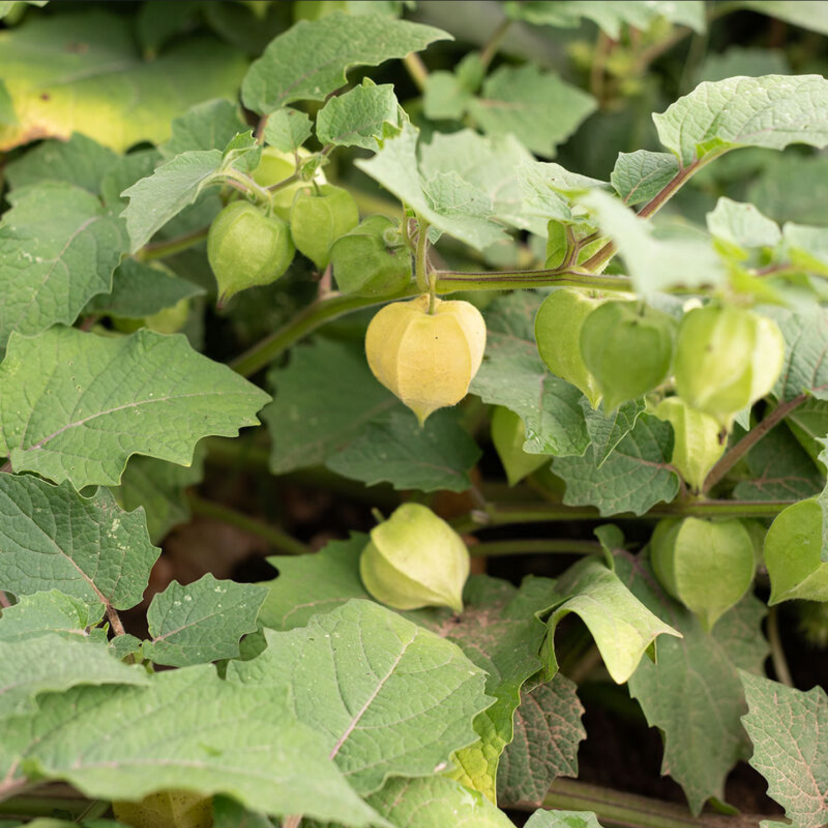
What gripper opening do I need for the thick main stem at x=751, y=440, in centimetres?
0.4 centimetres

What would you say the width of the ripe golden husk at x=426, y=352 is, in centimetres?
2.8 centimetres

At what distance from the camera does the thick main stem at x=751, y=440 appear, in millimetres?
386 millimetres

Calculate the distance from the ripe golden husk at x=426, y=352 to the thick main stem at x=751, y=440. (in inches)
4.4 inches

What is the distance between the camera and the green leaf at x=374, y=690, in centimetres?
31.6 centimetres

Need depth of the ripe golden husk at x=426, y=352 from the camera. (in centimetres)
32.4 centimetres

